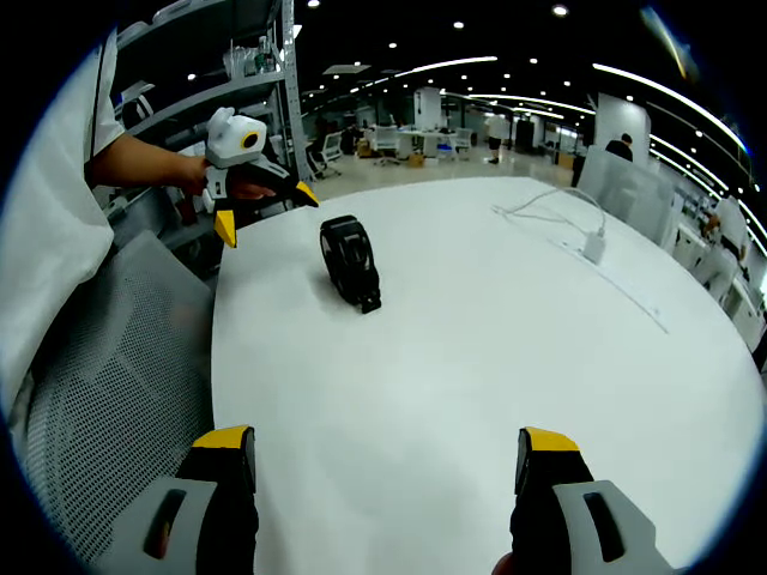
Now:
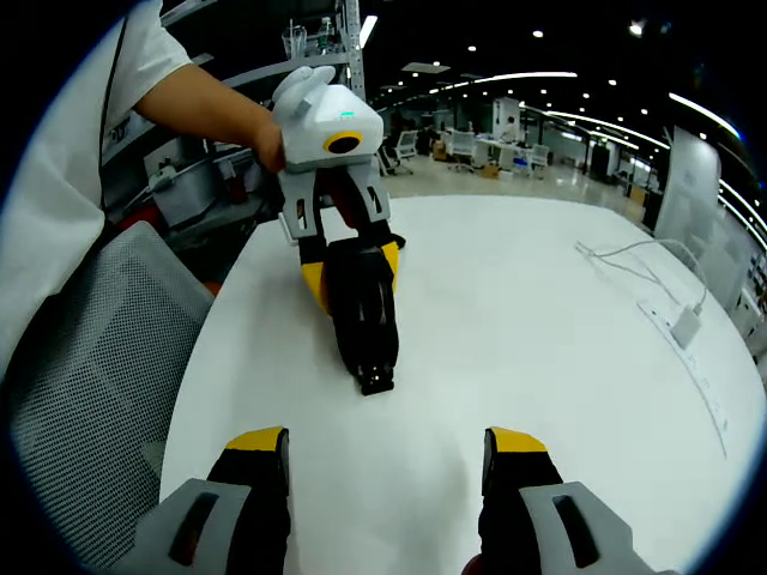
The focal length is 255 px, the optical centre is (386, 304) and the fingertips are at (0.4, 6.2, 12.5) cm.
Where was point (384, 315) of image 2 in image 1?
[368, 260]
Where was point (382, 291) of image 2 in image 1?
[366, 246]
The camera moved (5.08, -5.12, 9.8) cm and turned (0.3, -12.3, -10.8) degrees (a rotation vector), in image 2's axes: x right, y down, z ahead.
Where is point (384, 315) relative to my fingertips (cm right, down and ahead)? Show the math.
Same point in image 1: (368, 260)
Lens distortion: small
Without the rotation = (368, 260) rotated by (-0.3, 12.3, 10.8) degrees = (431, 263)
Parallax in y = 263 − 315 = -52 px
Pixels from centre = 263 − 304 = -41 px
Depth = (focal length × move down − pixels from centre × move ahead) ÷ parallax = (255 × (-5.12) − (-41) × 9.8) ÷ (-52) = (-1305.6 − (-401.8)) ÷ (-52) = -903.8 ÷ (-52) = 17.4 cm
Right of the camera = (x − centre x) × depth ÷ focal length = (384 − 386) × 17.4 ÷ 255 = -0.1 cm
Down from the camera = (y − centre y) × depth ÷ focal length = (315 − 304) × 17.4 ÷ 255 = 0.8 cm
From the fingertips = (right, down, depth) − fingertips = (-0.1, 0.8, 17.4) − (0.4, 6.2, 12.5) = (-0.5, -5.4, 4.9) cm
Is that point where the fingertips would close? no
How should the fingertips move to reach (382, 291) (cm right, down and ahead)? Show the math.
Same point in image 1: (366, 246)
Lens distortion: small
Without the rotation = (366, 246) rotated by (-0.3, 12.3, 10.8) degrees = (432, 249)
Parallax in x = 432 − 382 = 50 px
Pixels from centre = 432 − 386 = 46 px
Depth = (focal length × move right − pixels from centre × move ahead) ÷ parallax = (255 × 5.08 − 46 × 9.8) ÷ 50 = (1295.4 − 450.8) ÷ 50 = 844.6 ÷ 50 = 16.9 cm
Right of the camera = (x − centre x) × depth ÷ focal length = (382 − 386) × 16.9 ÷ 255 = -0.3 cm
Down from the camera = (y − centre y) × depth ÷ focal length = (291 − 304) × 16.9 ÷ 255 = -0.9 cm
From the fingertips = (right, down, depth) − fingertips = (-0.3, -0.9, 16.9) − (0.4, 6.2, 12.5) = (-0.7, -7.1, 4.4) cm
Is that point where the fingertips would close? no
